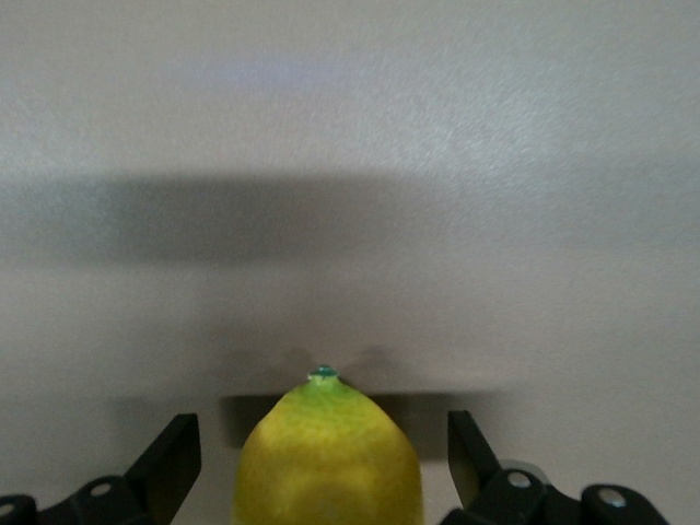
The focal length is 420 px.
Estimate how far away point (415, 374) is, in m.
0.160
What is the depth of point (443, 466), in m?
0.168
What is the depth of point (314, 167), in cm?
14.5
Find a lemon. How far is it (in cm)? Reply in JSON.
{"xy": [326, 459], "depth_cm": 12.2}
